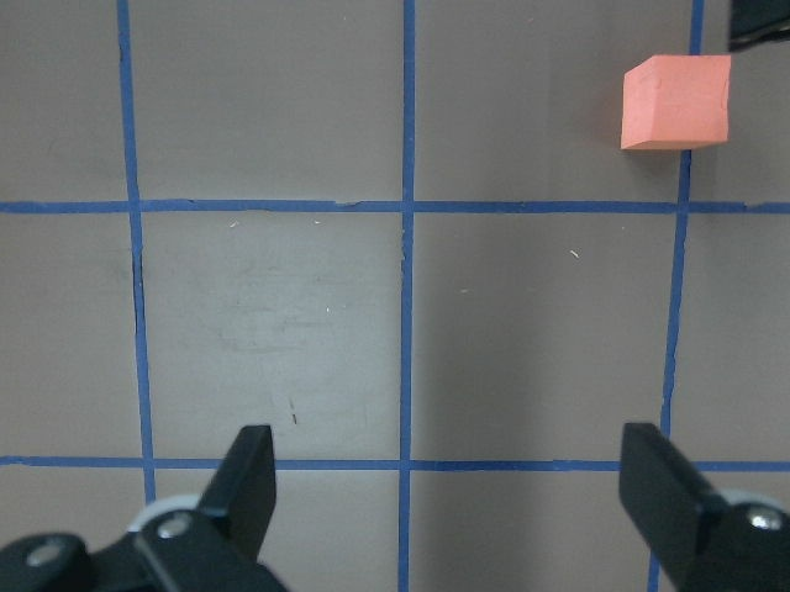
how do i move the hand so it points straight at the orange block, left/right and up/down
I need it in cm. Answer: Right: 18.4 cm and up: 12.2 cm.
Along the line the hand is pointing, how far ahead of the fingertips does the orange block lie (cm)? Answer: About 31.2 cm.
